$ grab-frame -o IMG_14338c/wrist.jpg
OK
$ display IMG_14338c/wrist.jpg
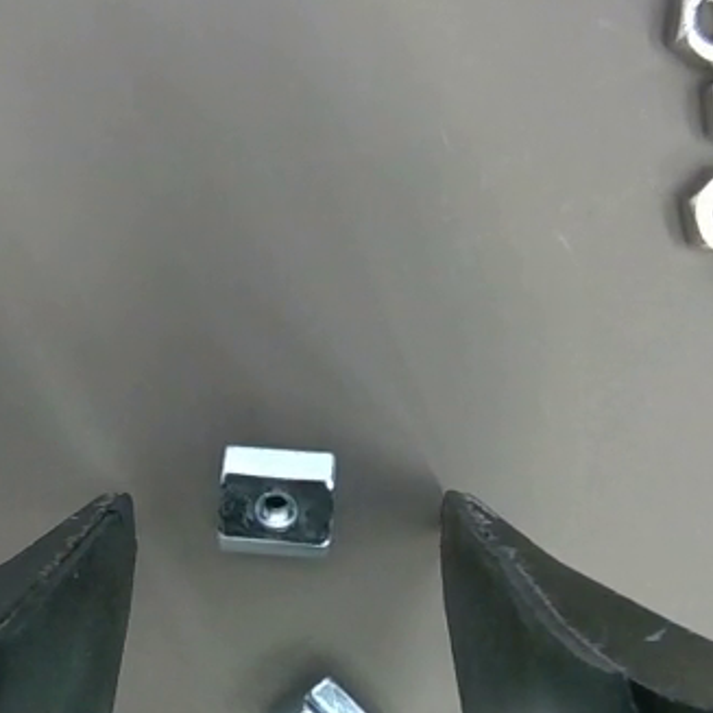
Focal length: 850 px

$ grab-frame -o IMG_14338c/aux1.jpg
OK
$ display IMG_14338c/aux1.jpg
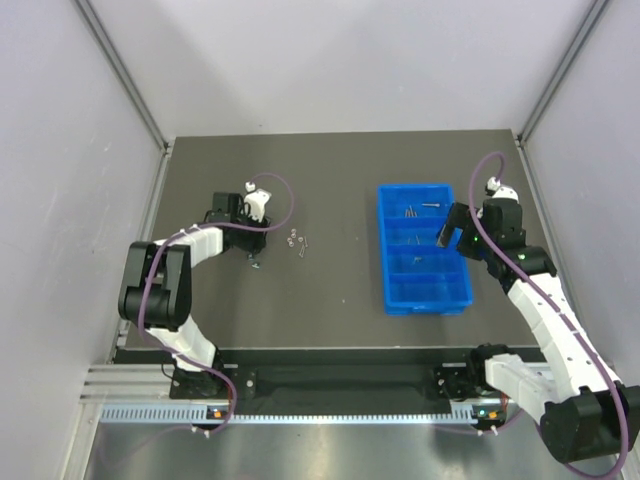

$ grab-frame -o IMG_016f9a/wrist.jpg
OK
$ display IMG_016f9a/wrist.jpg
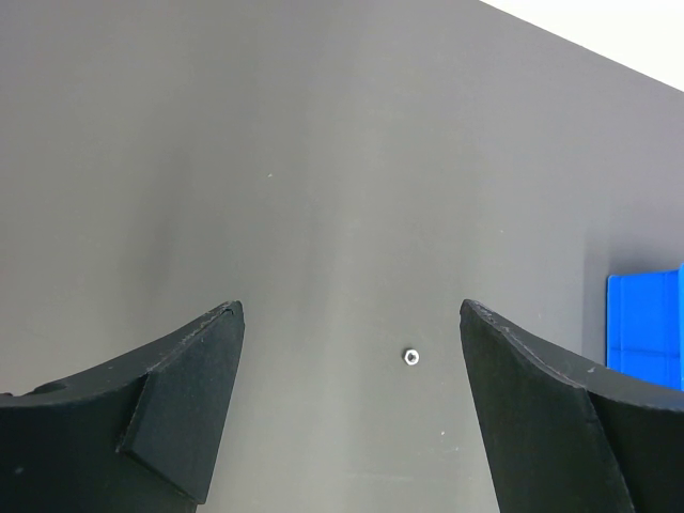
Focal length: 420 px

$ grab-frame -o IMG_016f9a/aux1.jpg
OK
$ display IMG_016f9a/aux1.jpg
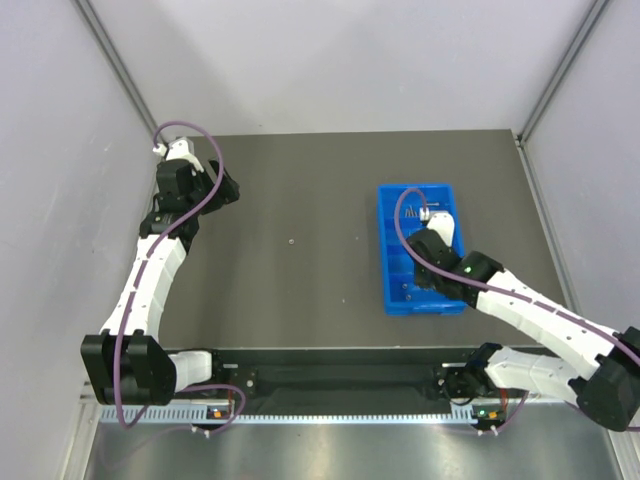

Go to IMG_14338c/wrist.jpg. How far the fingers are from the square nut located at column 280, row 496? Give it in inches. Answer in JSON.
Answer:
{"estimate_in": 0.2}
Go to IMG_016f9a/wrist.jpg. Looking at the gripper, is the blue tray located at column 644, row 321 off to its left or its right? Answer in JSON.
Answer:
{"estimate": "right"}
